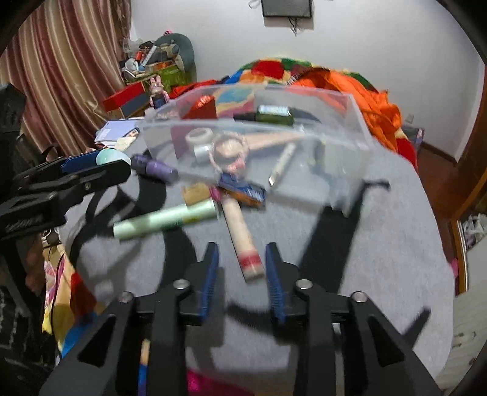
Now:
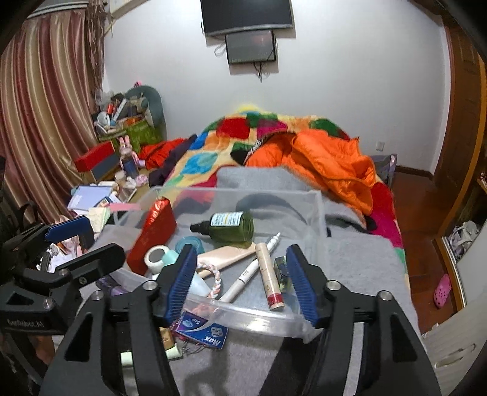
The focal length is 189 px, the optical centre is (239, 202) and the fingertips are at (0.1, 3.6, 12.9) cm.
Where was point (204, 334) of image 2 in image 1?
[244, 187]
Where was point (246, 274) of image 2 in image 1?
[287, 155]
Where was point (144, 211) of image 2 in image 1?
[189, 103]
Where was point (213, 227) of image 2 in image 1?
[261, 115]
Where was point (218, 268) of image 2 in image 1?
[259, 147]
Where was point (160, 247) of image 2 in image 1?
[203, 129]
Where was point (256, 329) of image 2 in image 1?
[294, 192]
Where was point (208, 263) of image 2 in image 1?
[251, 142]
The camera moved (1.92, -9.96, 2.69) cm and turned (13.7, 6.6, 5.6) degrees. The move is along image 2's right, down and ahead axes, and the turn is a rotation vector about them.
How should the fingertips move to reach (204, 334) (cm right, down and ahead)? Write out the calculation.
Same point in image 1: (244, 187)
Lens distortion: too large to triangulate
Depth by eye: about 14.8 cm
Right of the camera: about -3.4 cm
Down from the camera: about 12.8 cm
Offset = (right, down, depth) - fingertips = (-3.4, 12.8, 14.8) - (0.1, 3.6, 12.9) = (-3.5, 9.2, 1.9) cm
Between the fingers? no
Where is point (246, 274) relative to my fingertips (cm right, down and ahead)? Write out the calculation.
Same point in image 1: (287, 155)
Lens distortion: too large to triangulate
Depth by eye: about 20.9 cm
Right of the camera: about 0.9 cm
Down from the camera: about 8.5 cm
Offset = (right, down, depth) - fingertips = (0.9, 8.5, 20.9) - (0.1, 3.6, 12.9) = (0.8, 4.9, 8.0) cm
Between the fingers? no
